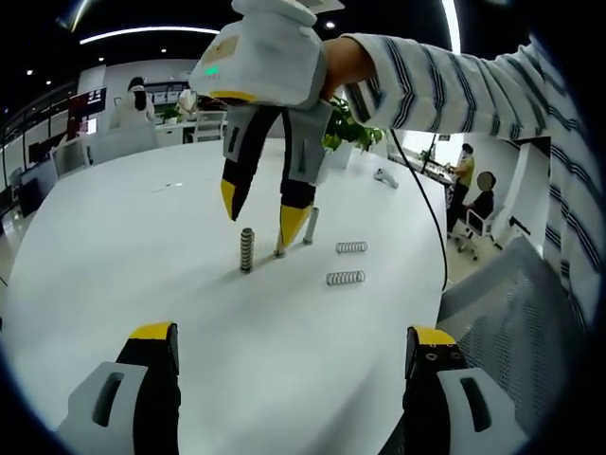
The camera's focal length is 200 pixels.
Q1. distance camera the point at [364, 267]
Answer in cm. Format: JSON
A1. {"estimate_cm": 28.6}

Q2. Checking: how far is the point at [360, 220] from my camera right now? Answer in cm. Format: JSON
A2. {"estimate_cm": 41.8}

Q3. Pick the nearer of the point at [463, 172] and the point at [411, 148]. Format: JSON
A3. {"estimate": "point at [463, 172]"}

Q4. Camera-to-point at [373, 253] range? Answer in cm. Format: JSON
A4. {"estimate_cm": 32.2}

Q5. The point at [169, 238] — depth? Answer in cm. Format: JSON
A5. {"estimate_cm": 25.9}

